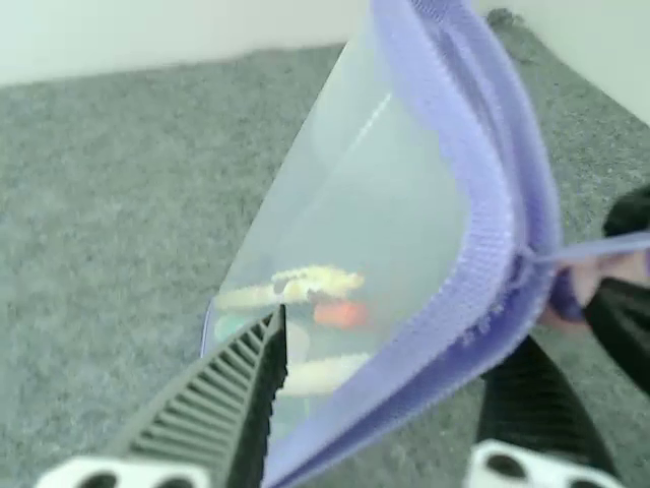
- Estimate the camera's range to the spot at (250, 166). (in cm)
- 38.4 centimetres.
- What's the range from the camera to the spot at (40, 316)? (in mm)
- 283 millimetres.
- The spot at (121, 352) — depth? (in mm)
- 278 millimetres.
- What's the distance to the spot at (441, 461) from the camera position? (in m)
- 0.261 metres.
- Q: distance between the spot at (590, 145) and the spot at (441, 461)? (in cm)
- 32.3 centimetres.
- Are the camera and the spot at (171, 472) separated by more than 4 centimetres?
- Yes.
